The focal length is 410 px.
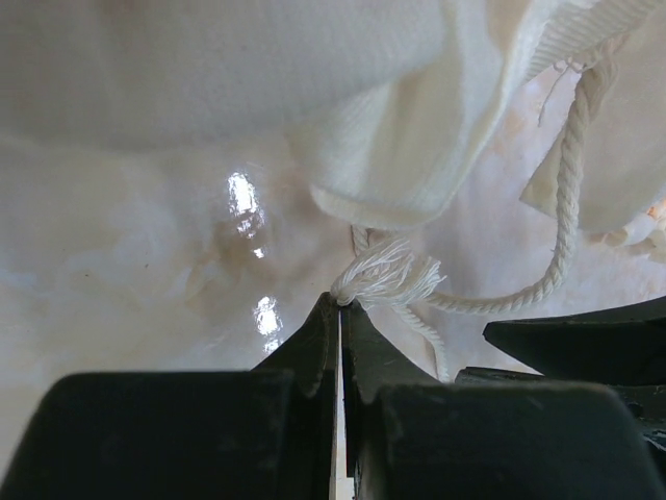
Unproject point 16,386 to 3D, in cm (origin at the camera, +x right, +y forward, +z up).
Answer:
(-9.9, 12.3, -4.2)

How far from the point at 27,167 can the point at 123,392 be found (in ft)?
0.38

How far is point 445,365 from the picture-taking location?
0.768ft

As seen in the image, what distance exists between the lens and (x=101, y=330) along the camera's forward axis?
0.13 m

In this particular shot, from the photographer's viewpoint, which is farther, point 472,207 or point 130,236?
point 472,207

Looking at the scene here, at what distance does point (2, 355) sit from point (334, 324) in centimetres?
10.1

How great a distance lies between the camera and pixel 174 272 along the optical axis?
0.14m

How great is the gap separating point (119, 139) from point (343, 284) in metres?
0.09

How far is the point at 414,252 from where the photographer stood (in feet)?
0.68

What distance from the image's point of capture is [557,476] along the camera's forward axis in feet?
0.10

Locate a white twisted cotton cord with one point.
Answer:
(387, 277)

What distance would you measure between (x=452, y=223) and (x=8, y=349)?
0.19m

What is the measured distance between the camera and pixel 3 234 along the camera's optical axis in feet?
0.38

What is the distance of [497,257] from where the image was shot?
0.811ft

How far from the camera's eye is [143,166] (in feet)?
0.44

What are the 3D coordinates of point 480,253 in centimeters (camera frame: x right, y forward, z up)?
(8.3, 23.7, -0.2)

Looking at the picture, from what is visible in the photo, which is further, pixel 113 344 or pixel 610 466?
pixel 113 344

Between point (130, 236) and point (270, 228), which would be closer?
point (130, 236)
